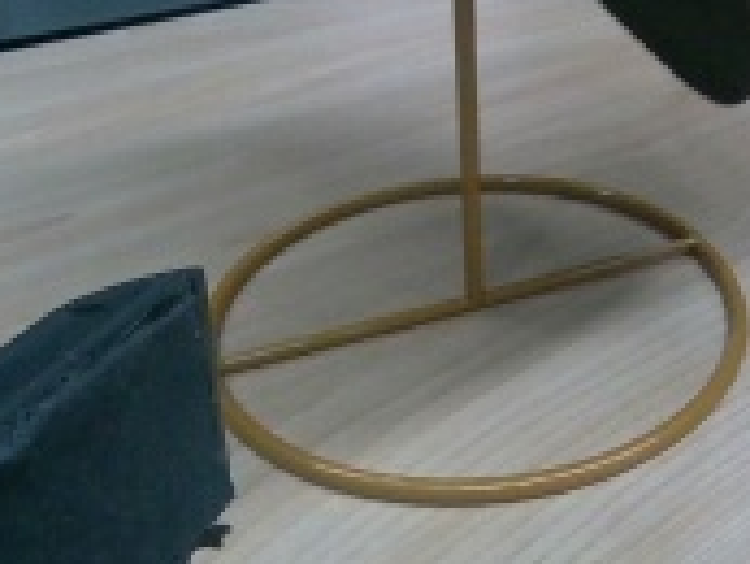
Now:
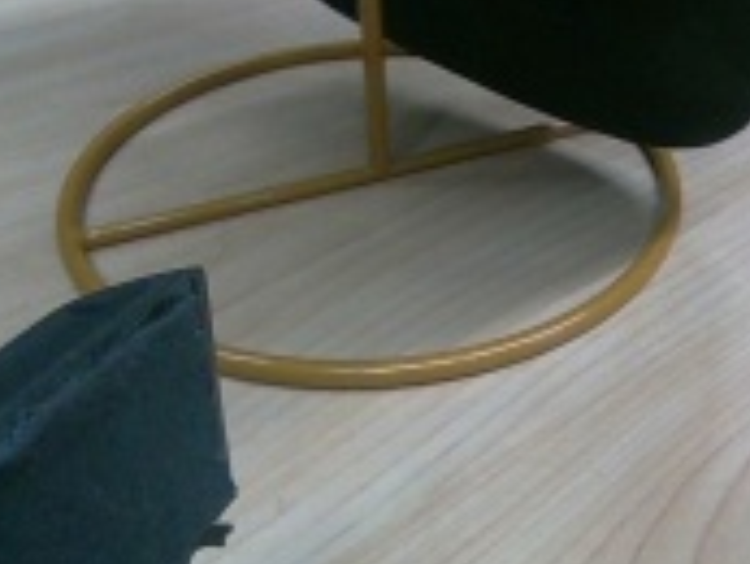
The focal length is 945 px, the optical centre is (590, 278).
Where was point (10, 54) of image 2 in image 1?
[148, 197]
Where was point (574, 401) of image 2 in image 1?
[646, 519]
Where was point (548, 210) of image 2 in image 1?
[621, 338]
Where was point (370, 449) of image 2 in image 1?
[465, 562]
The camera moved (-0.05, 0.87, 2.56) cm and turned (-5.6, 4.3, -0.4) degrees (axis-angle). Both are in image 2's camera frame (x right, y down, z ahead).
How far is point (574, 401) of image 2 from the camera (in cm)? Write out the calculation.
In image 1: (646, 519)
Lens distortion: small
Without the rotation = (646, 519) rotated by (5.6, -4.3, 0.4) degrees = (573, 423)
Shift in y = 423 - 401 = 22 px
Pixels from centre = 423 - 278 = 145 px
Depth = (focal length × move down - pixels from centre × move ahead) / shift = (945 × 0.87 - 145 × 2.56) / 22 = (822.15 - 371.2) / 22 = 450.95 / 22 = 20.5 cm
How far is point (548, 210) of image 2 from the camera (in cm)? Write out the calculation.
In image 1: (621, 338)
Lens distortion: small
Without the rotation = (621, 338) rotated by (5.6, -4.3, 0.4) degrees = (550, 245)
Shift in y = 245 - 210 = 35 px
Pixels from centre = 245 - 278 = -33 px
Depth = (focal length × move down - pixels from centre × move ahead) / shift = (945 × 0.87 - (-33) × 2.56) / 35 = (822.15 - (-84.48)) / 35 = 906.63 / 35 = 25.9 cm
